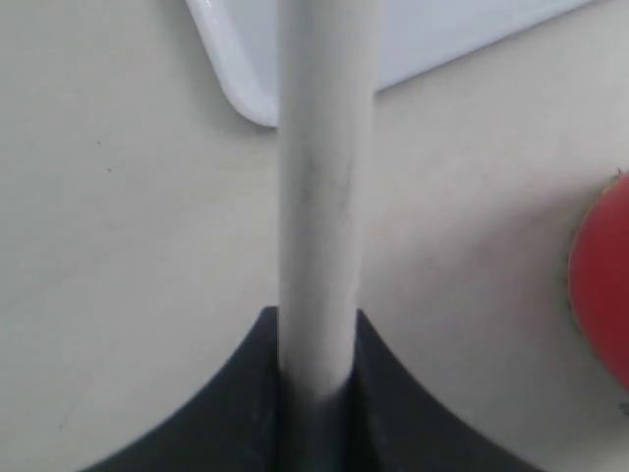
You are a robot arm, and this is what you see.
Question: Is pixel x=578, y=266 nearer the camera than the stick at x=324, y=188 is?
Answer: no

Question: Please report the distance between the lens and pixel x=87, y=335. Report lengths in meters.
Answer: Approximately 0.26 meters.

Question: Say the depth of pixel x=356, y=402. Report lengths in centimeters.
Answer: 8 centimeters, roughly.

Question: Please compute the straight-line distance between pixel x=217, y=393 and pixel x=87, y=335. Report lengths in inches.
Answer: About 8 inches apart.

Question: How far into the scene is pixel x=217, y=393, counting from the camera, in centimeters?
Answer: 8 centimeters.

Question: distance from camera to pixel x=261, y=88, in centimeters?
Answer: Approximately 26 centimeters.

